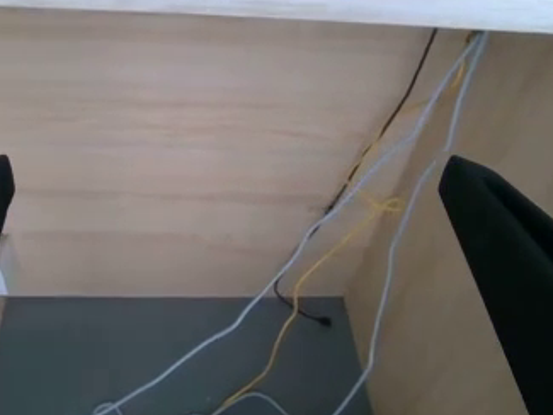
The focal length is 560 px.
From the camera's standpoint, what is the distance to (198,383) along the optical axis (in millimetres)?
1045

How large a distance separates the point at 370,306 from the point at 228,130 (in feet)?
1.543

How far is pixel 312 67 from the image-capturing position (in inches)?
31.03

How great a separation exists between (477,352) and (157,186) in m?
0.527

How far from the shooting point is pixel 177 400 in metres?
1.019

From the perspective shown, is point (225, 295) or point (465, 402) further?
point (225, 295)

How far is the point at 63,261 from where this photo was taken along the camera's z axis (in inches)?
39.96

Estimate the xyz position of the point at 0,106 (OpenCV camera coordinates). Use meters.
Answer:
(-0.388, -0.141, 0.734)

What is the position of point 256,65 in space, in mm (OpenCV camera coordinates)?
(-32, -194, 771)

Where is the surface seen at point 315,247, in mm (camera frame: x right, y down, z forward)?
(67, 78, 1090)

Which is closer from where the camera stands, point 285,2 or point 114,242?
point 285,2

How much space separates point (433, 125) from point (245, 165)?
0.287 meters

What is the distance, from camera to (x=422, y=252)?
0.928m

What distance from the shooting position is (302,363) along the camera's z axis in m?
1.111

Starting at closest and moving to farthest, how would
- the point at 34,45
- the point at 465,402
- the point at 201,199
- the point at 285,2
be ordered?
the point at 285,2 → the point at 34,45 → the point at 465,402 → the point at 201,199

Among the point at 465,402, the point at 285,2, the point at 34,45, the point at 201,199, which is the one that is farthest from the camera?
the point at 201,199

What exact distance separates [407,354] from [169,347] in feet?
1.418

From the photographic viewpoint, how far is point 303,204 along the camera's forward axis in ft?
3.277

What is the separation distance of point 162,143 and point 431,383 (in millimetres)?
554

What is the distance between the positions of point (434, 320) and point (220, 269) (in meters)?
0.409

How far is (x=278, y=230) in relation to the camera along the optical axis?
1042 mm

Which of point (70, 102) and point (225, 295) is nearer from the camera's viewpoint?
point (70, 102)

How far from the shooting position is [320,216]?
3.375 feet
